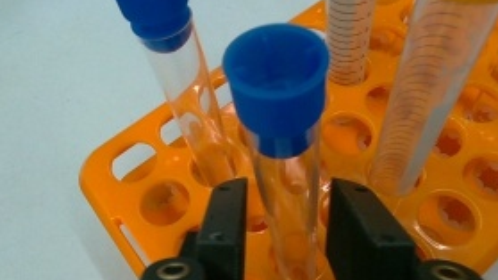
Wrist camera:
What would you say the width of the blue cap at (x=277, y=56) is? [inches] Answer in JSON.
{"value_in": 0.5}
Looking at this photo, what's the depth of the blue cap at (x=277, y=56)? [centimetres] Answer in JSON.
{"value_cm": 5.2}
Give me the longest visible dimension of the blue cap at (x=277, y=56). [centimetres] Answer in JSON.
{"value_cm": 2.0}
